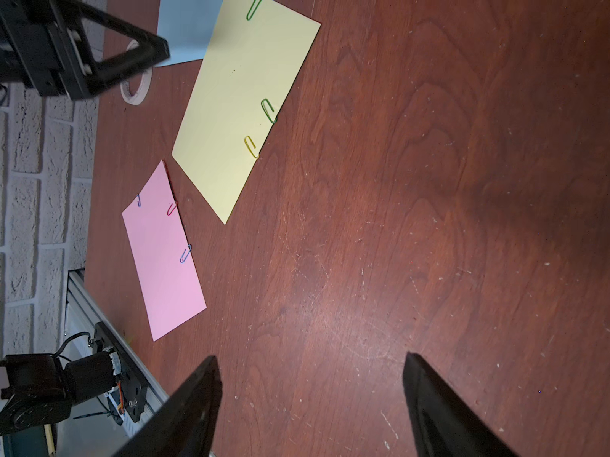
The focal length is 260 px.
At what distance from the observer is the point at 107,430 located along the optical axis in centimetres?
50.4

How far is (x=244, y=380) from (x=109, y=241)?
380 millimetres

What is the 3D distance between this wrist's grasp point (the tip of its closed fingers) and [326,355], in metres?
0.137

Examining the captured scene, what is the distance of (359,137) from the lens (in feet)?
0.653

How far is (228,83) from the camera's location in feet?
0.938

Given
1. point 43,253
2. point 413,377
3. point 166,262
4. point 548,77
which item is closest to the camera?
point 413,377

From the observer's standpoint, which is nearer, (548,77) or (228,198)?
(548,77)

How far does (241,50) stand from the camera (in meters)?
0.274

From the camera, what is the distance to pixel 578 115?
128mm

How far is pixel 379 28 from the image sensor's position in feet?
0.616

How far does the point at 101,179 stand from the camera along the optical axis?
0.509 m

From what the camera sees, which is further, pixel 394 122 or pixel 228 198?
pixel 228 198

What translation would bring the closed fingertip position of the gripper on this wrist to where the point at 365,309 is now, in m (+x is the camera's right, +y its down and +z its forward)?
(0.043, 0.010, 0.104)

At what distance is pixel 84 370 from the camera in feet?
1.381

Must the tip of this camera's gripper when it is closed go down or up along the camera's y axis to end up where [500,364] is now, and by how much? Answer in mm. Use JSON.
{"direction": "down", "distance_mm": 27}

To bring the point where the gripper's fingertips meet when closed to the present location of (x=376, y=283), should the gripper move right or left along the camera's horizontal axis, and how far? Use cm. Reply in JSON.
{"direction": "right", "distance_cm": 5.0}

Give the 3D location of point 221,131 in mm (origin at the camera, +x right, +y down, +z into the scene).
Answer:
(-95, -104, 295)

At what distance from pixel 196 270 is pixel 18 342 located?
606 mm

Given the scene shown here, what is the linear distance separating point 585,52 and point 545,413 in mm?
182

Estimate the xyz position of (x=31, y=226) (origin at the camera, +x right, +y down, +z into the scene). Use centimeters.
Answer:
(-57.6, -0.5, 56.2)

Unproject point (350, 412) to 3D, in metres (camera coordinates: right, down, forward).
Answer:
(0.037, 0.140, 0.211)

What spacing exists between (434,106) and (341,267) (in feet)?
0.423

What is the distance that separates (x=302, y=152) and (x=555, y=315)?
0.661 ft

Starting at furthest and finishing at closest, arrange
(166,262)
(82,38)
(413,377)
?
(166,262) > (82,38) > (413,377)

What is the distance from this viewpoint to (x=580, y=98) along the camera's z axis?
0.127 meters

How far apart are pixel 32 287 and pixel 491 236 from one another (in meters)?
0.849

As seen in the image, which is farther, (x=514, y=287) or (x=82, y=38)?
(x=82, y=38)
